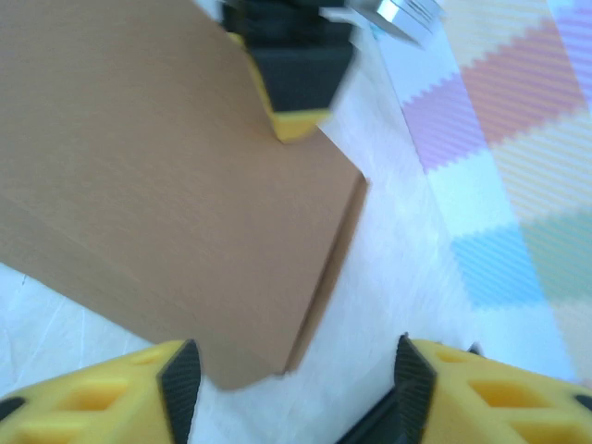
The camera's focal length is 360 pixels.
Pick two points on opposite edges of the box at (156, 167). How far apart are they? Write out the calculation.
Physical size ≈ 17.8 cm
Opposite edges: (79, 302), (230, 41)
Apparent size = √((230 - 79)² + (302 - 41)²) = 302 px
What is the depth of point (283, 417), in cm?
24.8
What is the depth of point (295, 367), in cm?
20.7
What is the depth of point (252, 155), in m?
0.222
